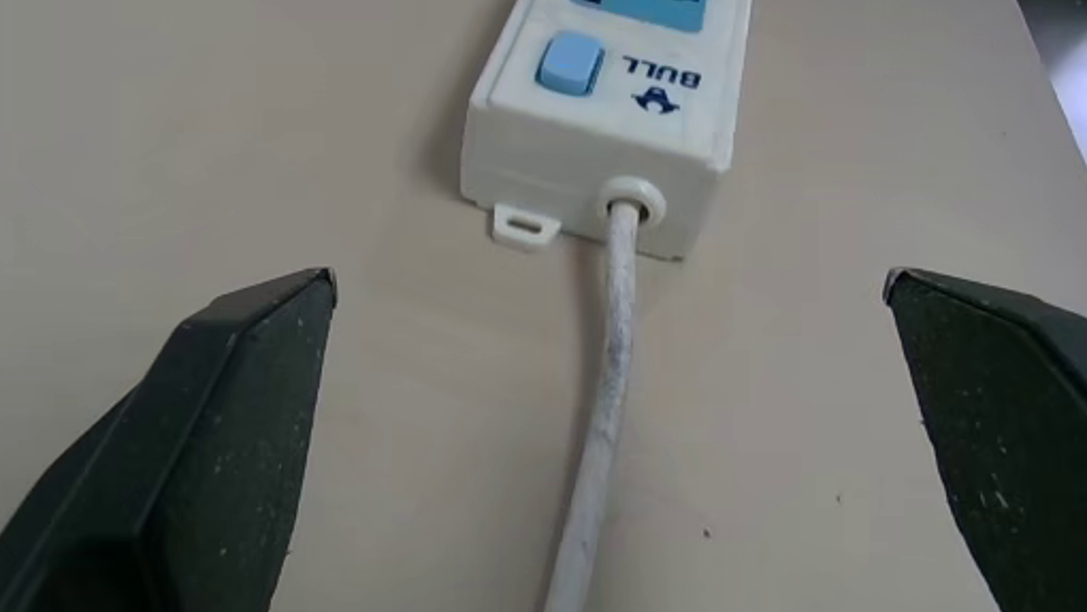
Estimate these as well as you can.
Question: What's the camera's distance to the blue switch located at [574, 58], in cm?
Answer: 17.7 centimetres

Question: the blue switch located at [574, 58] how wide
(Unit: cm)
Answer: 1.2 centimetres

